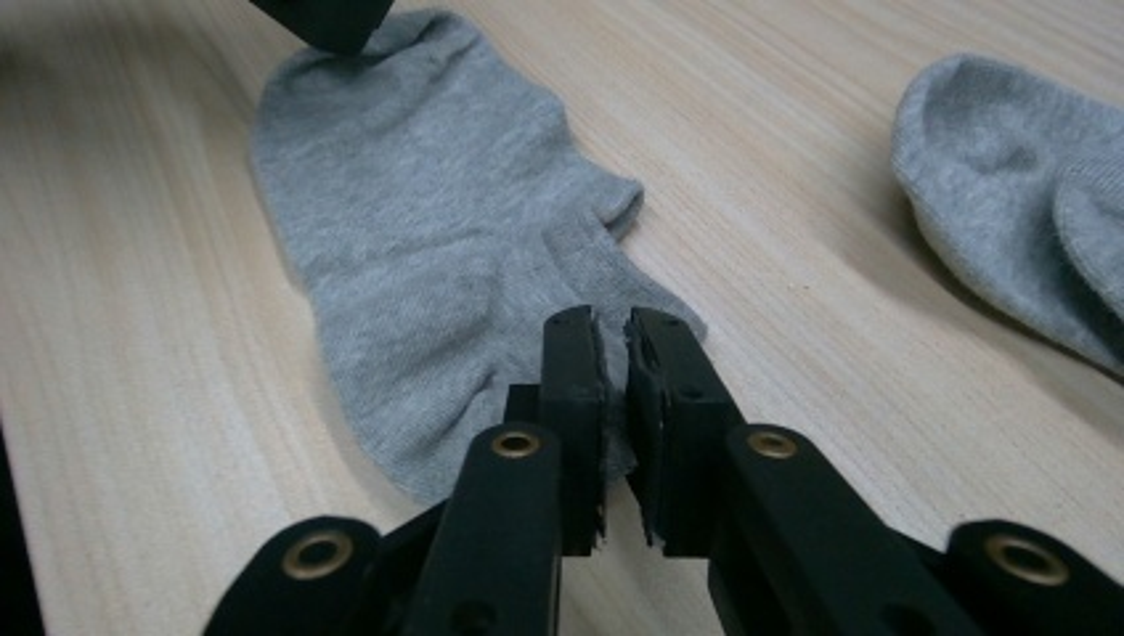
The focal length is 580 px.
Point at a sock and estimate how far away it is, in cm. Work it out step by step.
Position in the image: (451, 218)
Opposite edges: (312, 301), (602, 170)
Apparent span = sqrt((602 - 312)^2 + (301 - 170)^2) = 318 px
Actual span ≈ 7.5 cm
Distance = focal length * actual span / apparent span = 580 * 7.5 / 318 = 13.7 cm
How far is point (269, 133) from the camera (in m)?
0.16
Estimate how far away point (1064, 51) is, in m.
0.17
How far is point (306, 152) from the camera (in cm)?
15.4
